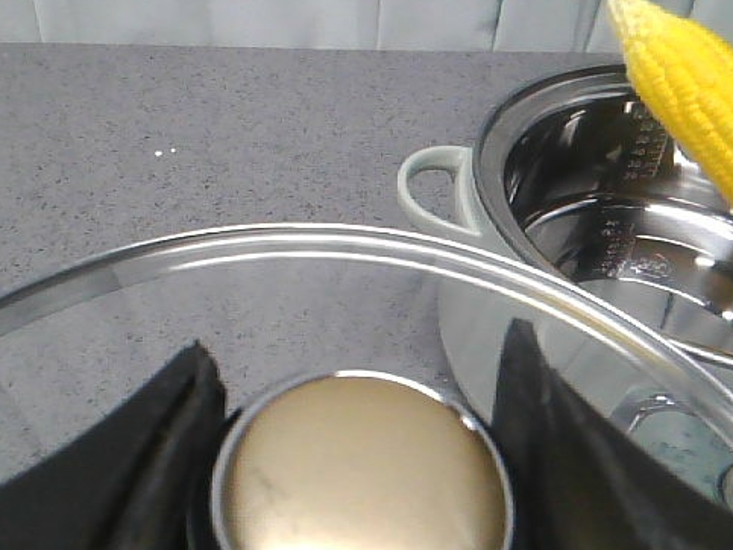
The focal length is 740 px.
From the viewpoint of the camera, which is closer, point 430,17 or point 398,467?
point 398,467

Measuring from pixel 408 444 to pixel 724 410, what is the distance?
11.4 centimetres

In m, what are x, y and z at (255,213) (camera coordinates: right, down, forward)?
(-0.080, -0.045, 0.537)

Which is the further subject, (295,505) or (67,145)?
(67,145)

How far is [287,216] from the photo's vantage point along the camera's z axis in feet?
1.761

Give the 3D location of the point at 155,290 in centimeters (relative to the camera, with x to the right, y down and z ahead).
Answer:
(-12.3, 0.9, 43.8)

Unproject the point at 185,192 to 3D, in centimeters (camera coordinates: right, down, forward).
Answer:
(-13.4, -6.1, 55.2)

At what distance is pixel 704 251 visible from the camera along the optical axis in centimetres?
45.4

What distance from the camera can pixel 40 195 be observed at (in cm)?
54.3

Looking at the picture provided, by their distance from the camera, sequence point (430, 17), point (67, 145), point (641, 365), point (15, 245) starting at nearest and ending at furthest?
1. point (641, 365)
2. point (15, 245)
3. point (67, 145)
4. point (430, 17)

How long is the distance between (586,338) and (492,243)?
135 millimetres

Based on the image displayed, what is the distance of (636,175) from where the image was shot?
0.457 m

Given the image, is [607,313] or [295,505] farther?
[607,313]

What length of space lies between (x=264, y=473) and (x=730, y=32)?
30.61 inches

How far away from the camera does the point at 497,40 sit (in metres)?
0.716

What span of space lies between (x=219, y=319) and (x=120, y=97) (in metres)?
0.299

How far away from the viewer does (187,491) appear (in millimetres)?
98

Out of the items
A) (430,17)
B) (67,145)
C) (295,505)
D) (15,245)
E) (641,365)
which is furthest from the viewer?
(430,17)

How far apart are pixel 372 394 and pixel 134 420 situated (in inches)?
1.28

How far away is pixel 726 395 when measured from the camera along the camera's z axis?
183mm

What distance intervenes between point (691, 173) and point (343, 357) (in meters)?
0.238

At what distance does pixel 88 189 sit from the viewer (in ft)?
1.806

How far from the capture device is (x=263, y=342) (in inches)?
17.33
